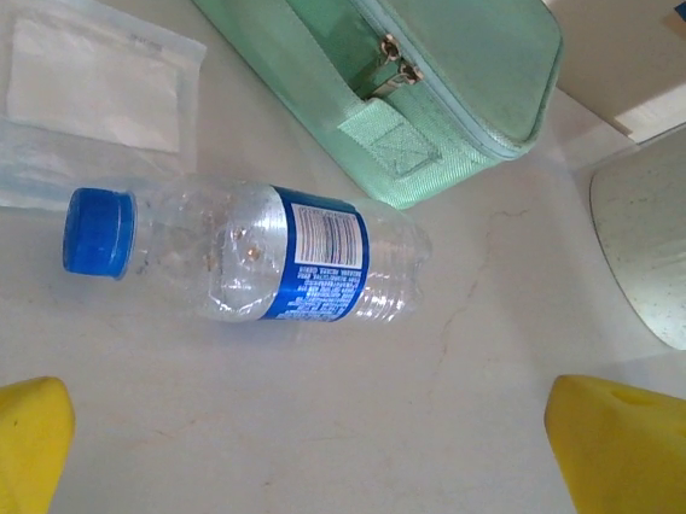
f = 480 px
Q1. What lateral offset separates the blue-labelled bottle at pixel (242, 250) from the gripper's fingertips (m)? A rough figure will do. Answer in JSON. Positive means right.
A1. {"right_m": -0.02}

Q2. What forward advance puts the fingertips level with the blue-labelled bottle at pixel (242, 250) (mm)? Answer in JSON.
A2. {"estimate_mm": 79}

